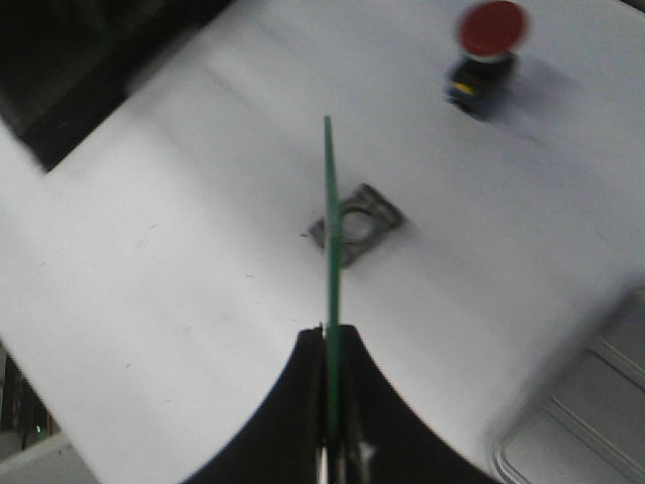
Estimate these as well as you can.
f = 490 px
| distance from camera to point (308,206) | 14 in. |
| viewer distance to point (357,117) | 15 in. |
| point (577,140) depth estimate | 13 in. |
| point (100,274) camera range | 15 in. |
